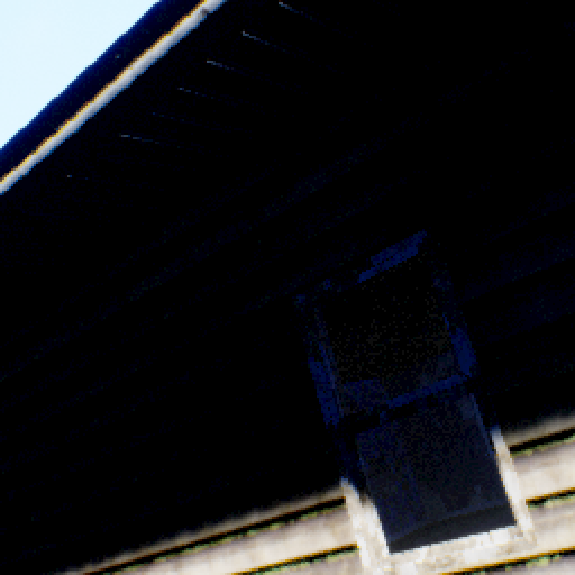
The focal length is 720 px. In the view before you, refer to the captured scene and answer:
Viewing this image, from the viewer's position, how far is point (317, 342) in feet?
13.5

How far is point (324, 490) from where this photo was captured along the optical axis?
407 cm

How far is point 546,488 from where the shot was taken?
10.3ft

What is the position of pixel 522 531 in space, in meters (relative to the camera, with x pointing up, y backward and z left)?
(-1.13, -3.28, -1.11)

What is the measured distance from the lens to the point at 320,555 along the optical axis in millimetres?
4088

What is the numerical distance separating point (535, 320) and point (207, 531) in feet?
8.55

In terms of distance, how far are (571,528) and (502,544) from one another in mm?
360

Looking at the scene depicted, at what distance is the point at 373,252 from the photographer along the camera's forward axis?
384cm

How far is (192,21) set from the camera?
9.71 ft

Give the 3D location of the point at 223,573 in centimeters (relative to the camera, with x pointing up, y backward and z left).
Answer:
(-173, -463, 33)

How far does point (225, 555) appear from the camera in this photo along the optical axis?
182 inches

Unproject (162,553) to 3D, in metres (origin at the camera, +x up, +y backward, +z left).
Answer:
(-1.72, -5.03, 0.75)

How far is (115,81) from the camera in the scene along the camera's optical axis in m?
3.31

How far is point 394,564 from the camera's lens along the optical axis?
12.4ft
